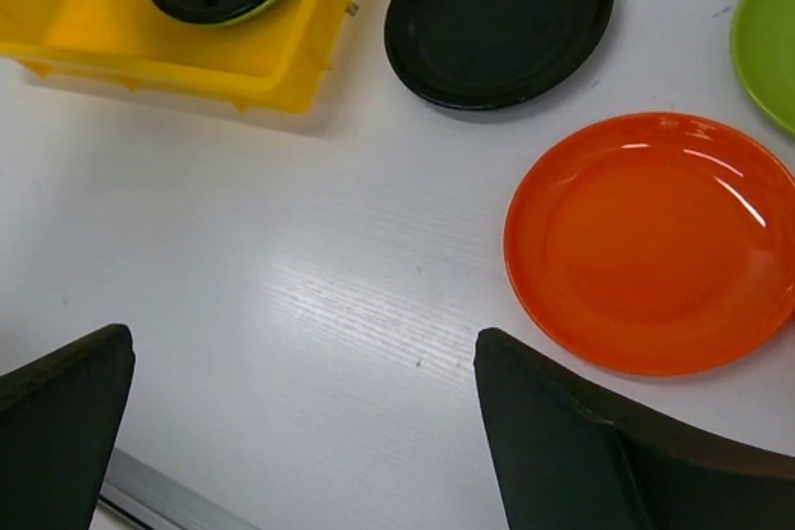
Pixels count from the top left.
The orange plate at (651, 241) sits 26.9cm from the gripper's fingertips.
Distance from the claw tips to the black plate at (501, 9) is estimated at 35.1cm.
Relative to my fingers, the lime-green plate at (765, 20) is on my right.
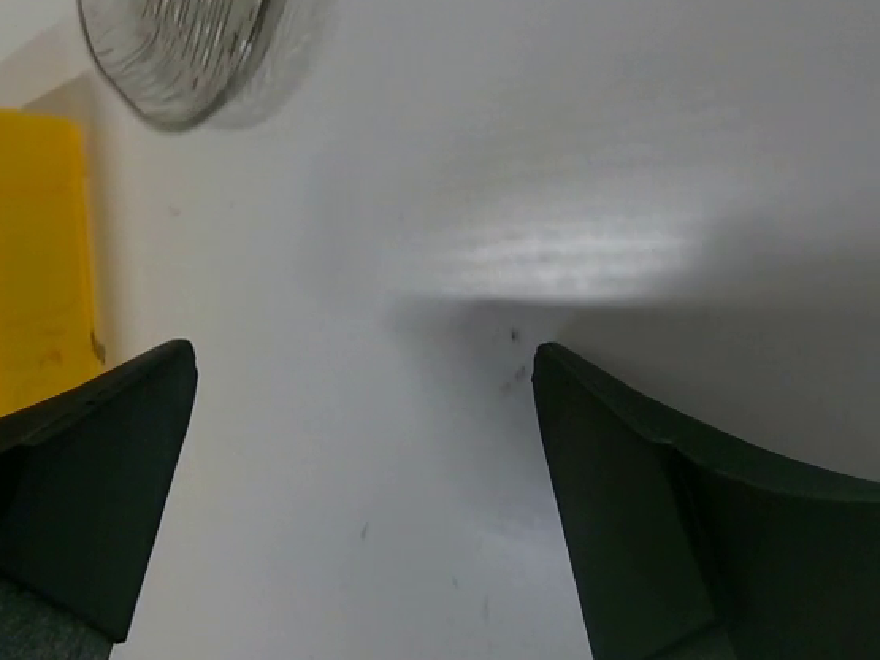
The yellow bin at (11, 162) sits 23.3cm from the gripper's fingertips.
